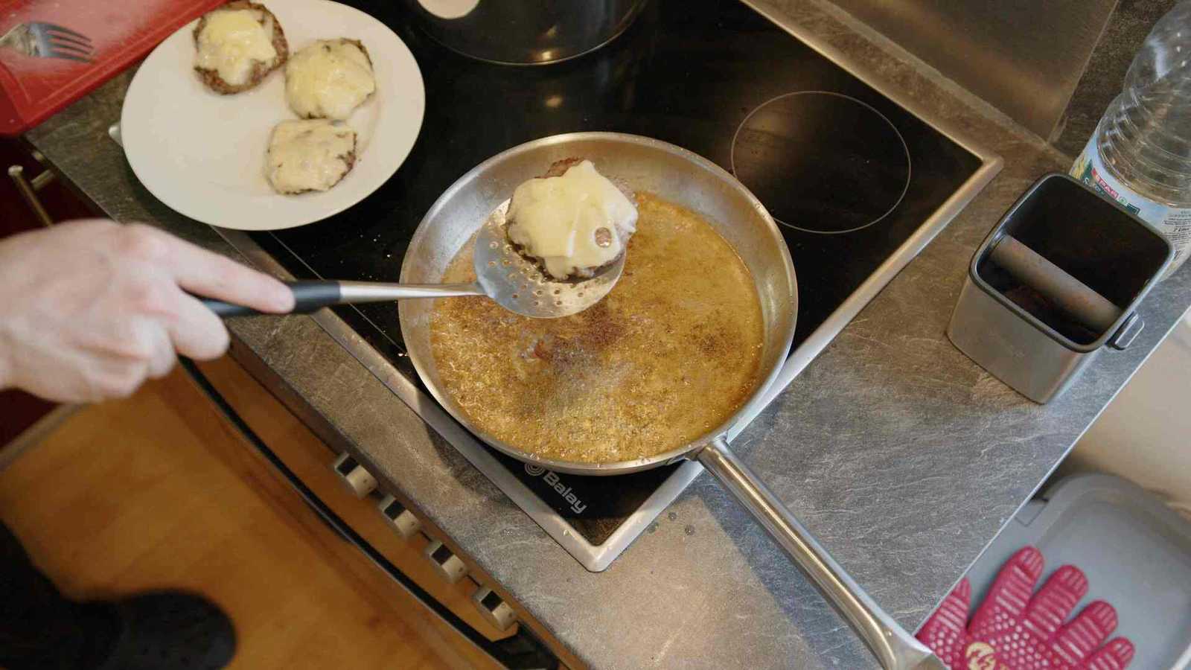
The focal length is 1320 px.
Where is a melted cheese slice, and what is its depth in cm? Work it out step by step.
Position in the image: (572, 221)
Endpoints: (510, 221), (636, 221)
Span in the image = 636 - 510 = 126 px
Actual span ≈ 8.2 cm
Depth = focal length * actual span / span in the image = 1320 * 8.2 / 126 = 85.9 cm
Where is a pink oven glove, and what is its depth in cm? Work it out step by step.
Position in the image: (1026, 624)
Endpoints: (928, 621), (1131, 642)
Span in the image = sqrt((1131 - 928)^2 + (642 - 621)^2) = 204 px
Actual span ≈ 17.0 cm
Depth = focal length * actual span / span in the image = 1320 * 17.0 / 204 = 110.0 cm
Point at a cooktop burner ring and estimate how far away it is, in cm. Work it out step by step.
Position in the image: (821, 160)
Endpoints: (732, 138), (909, 184)
Span in the image = sqrt((909 - 732)^2 + (184 - 138)^2) = 183 px
Actual span ≈ 13.7 cm
Depth = focal length * actual span / span in the image = 1320 * 13.7 / 183 = 98.8 cm
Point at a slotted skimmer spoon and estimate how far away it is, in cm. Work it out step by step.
Position in the image: (488, 283)
Endpoints: (202, 301), (621, 272)
Span in the image = sqrt((621 - 202)^2 + (301 - 272)^2) = 420 px
Actual span ≈ 28.1 cm
Depth = focal length * actual span / span in the image = 1320 * 28.1 / 420 = 88.3 cm
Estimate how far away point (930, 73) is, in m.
1.043
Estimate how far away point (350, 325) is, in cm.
92.3
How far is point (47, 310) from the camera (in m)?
0.700
